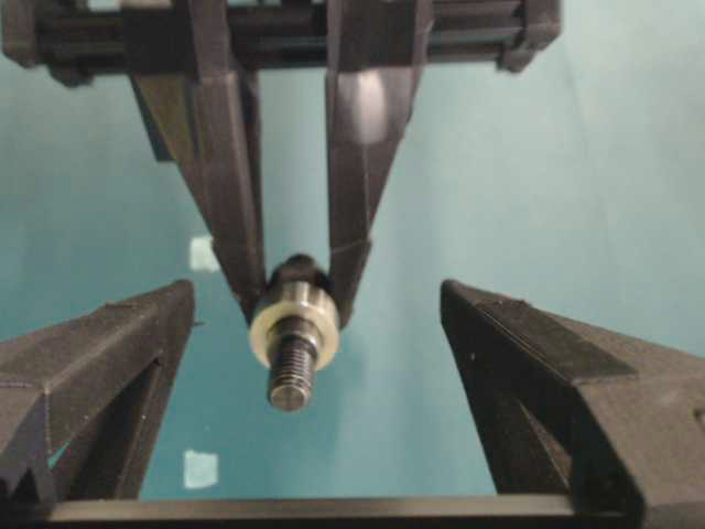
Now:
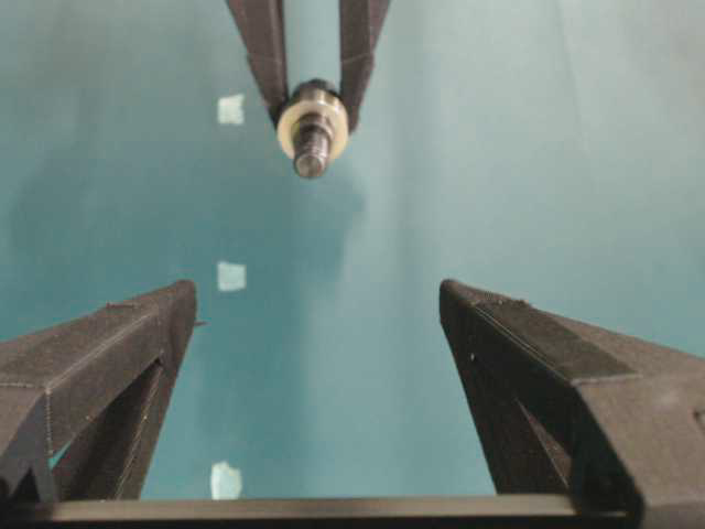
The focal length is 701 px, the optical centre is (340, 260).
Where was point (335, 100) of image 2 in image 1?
[321, 296]
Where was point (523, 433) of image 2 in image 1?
on the gripper
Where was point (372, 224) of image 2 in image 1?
[369, 396]
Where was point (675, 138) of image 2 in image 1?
out of view
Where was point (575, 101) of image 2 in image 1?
[610, 232]
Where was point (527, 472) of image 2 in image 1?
on the gripper
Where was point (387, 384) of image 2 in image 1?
out of view
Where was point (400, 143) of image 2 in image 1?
[402, 290]
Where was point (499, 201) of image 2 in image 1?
hidden
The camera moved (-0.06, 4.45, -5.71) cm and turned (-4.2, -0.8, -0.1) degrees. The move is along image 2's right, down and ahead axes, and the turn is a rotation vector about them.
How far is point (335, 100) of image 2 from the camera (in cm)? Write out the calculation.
Same point in image 1: (321, 296)
Lens distortion: small
With the camera's turn undone = (321, 296) rotated by (4.2, 0.8, 0.1) degrees = (331, 245)
Parallax in y = 245 - 100 = 145 px
Pixels from centre = 245 - 260 = -15 px
Depth = (focal length · move down - pixels from centre · move ahead) / parallax = (701 · 4.45 - (-15) · (-5.71)) / 145 = (3119.45 - 85.65) / 145 = 3033.8 / 145 = 20.9 cm
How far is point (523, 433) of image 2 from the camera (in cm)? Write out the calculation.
Same point in image 1: it moves with the camera, so can't triangulate
Depth ≈ 11.7 cm
